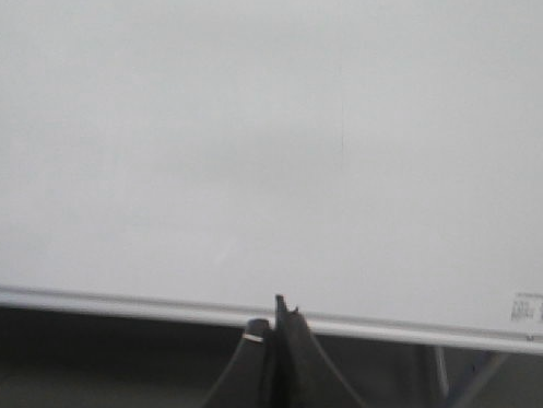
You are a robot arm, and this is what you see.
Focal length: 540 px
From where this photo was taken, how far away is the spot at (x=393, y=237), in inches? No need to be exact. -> about 17 in
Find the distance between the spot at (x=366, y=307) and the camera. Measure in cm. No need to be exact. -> about 46 cm
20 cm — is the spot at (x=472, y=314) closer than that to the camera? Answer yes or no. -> no
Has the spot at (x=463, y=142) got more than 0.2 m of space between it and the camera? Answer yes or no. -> yes
